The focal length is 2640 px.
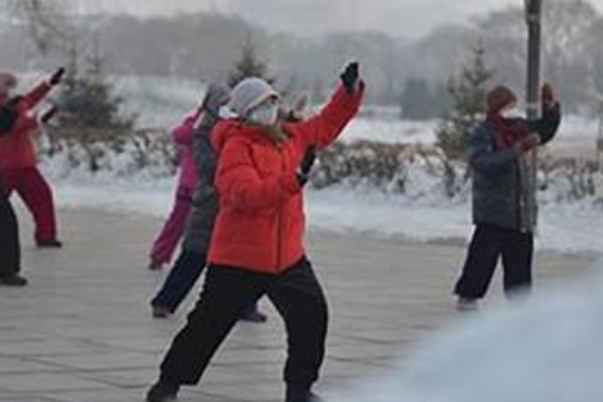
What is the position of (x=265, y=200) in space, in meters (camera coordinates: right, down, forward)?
(-0.14, 0.00, 10.39)

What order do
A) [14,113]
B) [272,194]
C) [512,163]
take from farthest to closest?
[14,113], [512,163], [272,194]

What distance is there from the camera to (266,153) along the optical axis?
1056 cm

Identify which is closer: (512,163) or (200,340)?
(200,340)

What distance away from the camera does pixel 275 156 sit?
1056 cm

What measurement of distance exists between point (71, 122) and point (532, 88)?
16.3 metres

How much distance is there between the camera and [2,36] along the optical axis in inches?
2078

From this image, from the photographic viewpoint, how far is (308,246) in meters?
22.8

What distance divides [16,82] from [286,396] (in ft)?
38.4

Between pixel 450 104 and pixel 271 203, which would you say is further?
pixel 450 104

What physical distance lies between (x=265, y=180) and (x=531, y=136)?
206 inches

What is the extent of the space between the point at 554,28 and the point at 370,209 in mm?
46136

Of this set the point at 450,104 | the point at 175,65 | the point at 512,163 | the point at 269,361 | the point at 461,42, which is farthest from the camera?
the point at 175,65

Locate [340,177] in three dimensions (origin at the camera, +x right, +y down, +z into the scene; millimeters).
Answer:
(482, -293, 32315)

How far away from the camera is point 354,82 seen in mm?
11246

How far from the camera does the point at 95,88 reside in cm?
4514

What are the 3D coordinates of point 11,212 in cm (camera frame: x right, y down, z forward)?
(-197, 8, 1792)

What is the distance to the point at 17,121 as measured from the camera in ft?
65.4

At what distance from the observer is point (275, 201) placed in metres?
10.5

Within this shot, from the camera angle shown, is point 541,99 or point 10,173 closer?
point 541,99

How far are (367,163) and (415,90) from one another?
38599 mm

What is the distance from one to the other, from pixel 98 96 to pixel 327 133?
3425cm

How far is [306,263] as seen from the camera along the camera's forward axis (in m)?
10.9
